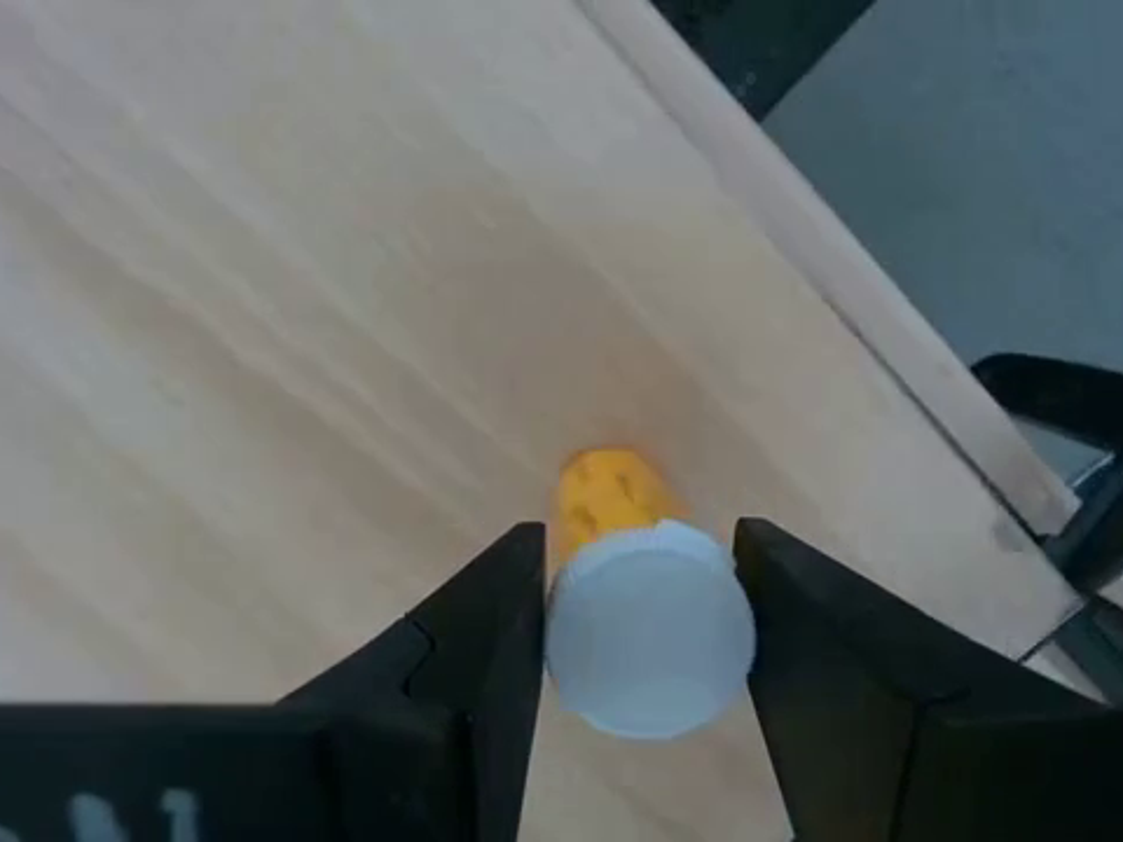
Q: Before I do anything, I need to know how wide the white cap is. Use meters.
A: Around 0.025 meters, I'd say.
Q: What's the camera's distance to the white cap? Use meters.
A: Close to 0.091 meters.
